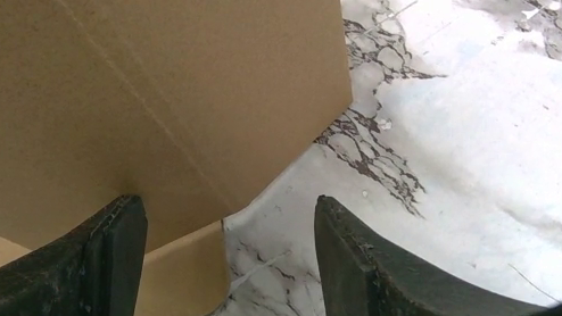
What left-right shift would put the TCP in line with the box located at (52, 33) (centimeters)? Left by 3.0 cm
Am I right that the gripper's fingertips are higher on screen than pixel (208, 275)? Yes
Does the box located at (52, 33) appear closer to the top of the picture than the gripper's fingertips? Yes
